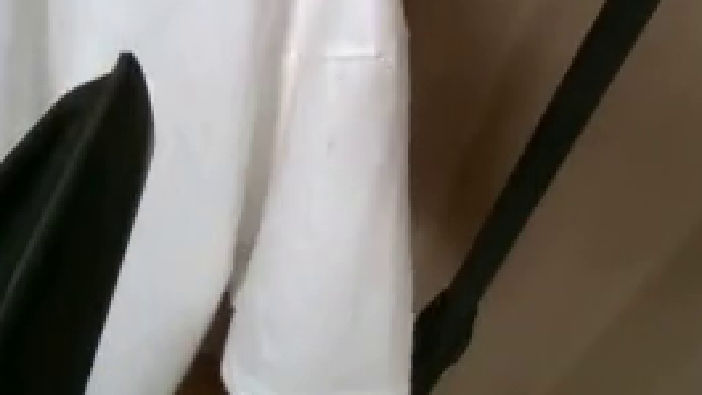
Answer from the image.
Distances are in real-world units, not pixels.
dist the point at (597, 72) to the point at (430, 242):
0.60 m
dist the point at (446, 157) to the point at (427, 216):
0.09 m
dist the point at (594, 155) to the point at (449, 202):
0.21 m
sensor-to-point at (449, 202) distance:
0.89 m
deeper of the point at (594, 155) and the point at (446, 157):
The point at (446, 157)
distance camera to the point at (597, 72):
0.35 m
depth of the point at (430, 242):
0.94 m
the point at (427, 216) depth value:
0.92 m
